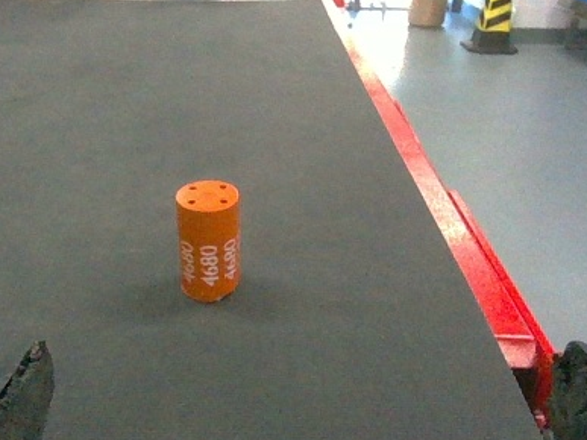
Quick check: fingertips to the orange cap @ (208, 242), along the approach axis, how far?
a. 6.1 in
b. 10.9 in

b

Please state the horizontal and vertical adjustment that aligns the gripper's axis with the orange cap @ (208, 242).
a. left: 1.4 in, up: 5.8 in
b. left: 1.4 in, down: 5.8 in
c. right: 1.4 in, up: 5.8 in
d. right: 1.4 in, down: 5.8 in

b

